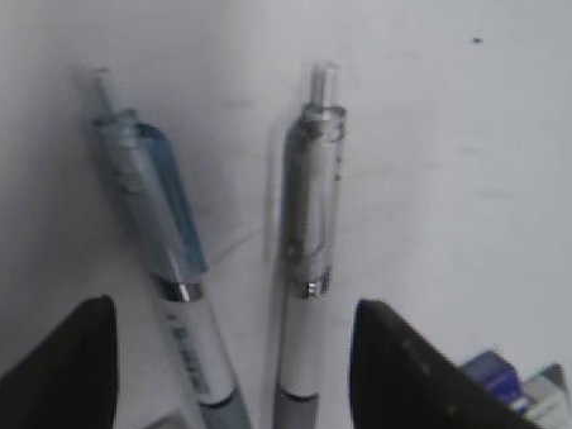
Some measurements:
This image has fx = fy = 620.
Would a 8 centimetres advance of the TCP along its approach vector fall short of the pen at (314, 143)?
Nope

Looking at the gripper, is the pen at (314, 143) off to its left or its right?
Right

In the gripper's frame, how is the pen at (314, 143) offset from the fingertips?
2.1 centimetres to the right, then 2.7 centimetres up, then 5.5 centimetres forward

